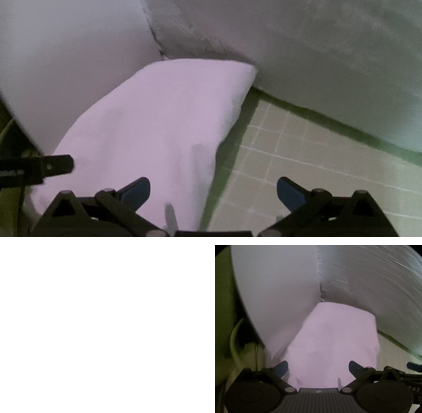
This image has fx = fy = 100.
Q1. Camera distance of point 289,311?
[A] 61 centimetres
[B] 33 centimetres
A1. B

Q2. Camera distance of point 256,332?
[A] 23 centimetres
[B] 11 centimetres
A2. A

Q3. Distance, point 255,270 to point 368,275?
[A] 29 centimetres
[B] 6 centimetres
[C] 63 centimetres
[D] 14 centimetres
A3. A

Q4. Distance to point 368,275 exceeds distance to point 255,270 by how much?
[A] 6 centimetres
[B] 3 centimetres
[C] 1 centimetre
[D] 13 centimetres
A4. A

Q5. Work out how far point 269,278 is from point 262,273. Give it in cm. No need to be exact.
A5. 3 centimetres

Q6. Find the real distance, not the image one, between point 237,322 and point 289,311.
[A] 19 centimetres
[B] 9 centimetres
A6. A

